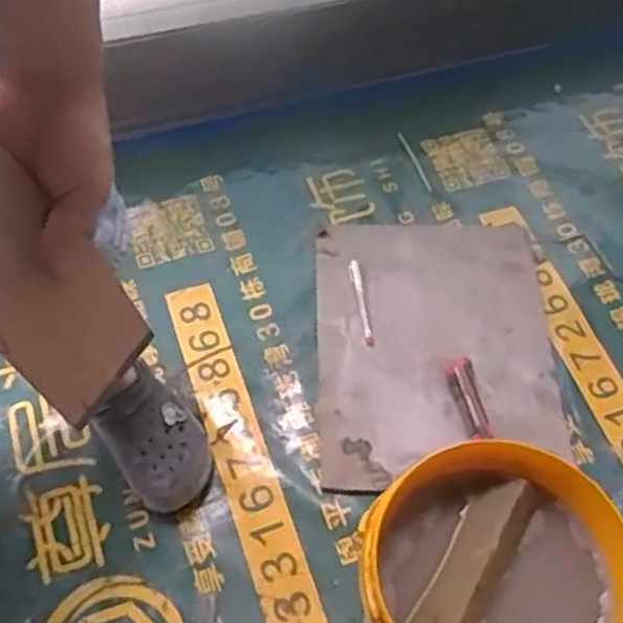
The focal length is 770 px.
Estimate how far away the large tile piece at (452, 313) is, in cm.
105.1
